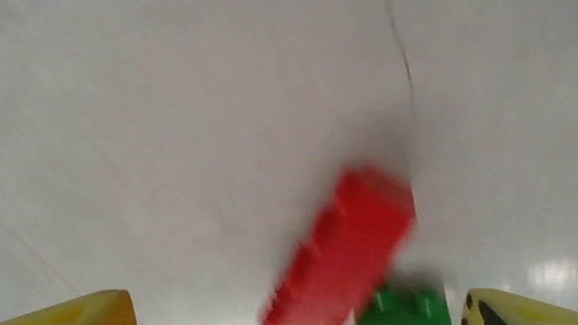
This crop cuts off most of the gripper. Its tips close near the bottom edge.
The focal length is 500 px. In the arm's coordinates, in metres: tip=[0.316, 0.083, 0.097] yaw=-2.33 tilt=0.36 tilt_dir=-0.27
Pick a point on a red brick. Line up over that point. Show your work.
Red brick: pixel (340, 271)
Spot straight below the gripper: (330, 214)
Offset right in the picture: about 0.003 m
Offset up in the picture: about -0.016 m
Picture right, in the arm's axes = (cos(yaw), sin(yaw)) = (cos(-2.33), sin(-2.33)) = (-0.688, -0.725)
Picture up, in the arm's axes = (-sin(yaw), cos(yaw)) = (0.725, -0.688)
Move = offset right * picture right + offset up * picture up = 0.003 * (-0.688, -0.725) + (-0.016) * (0.725, -0.688) = (-0.014, 0.009) m
Target = tip + move = (0.316, 0.083) + (-0.014, 0.009) = (0.302, 0.092) m
Length of the move = sqrt((-0.014)^2 + 0.009^2) = 0.017 m
Lined up already (within 0.02 m)? 0.017 < 0.02, so yes
